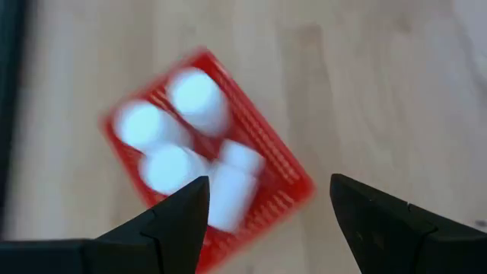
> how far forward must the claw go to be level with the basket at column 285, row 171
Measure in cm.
9 centimetres in the pointing direction.
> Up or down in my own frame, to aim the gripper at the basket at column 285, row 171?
Move the gripper down.
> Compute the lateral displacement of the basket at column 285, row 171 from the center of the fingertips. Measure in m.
Probably 0.02 metres to the right.
